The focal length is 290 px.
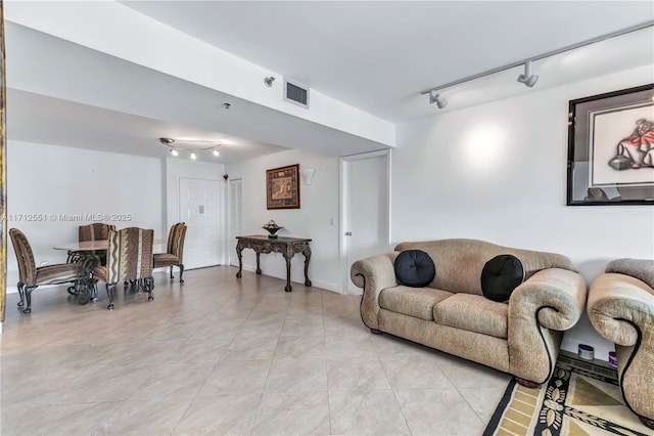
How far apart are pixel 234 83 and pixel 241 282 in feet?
11.9

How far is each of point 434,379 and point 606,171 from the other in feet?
7.09

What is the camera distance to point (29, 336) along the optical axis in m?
2.79

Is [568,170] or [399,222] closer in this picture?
[568,170]

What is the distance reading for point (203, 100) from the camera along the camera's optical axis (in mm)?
2145

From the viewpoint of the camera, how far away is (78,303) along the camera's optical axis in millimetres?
3814

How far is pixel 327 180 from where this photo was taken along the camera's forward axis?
452 cm

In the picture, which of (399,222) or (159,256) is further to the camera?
(159,256)

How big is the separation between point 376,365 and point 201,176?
5.43 metres

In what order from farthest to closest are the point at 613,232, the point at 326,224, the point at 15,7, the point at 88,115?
the point at 326,224, the point at 88,115, the point at 613,232, the point at 15,7

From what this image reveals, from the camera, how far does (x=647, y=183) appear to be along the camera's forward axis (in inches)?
86.5

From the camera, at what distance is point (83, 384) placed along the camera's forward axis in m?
2.01

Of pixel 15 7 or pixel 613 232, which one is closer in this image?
pixel 15 7

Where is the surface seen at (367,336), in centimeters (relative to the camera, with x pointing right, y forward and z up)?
(39, 279, -114)

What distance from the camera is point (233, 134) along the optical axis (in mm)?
3061

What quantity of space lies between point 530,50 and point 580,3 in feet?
1.45

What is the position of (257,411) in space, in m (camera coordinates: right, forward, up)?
(-0.42, 1.74, -1.16)

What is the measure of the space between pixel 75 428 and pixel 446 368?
239 centimetres

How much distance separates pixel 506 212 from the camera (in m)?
2.87

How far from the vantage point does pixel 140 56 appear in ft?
5.31

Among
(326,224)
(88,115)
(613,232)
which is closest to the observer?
(613,232)

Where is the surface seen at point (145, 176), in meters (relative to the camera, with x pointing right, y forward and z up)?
(-3.57, 5.68, 0.81)

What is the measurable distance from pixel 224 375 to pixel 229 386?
0.53 ft
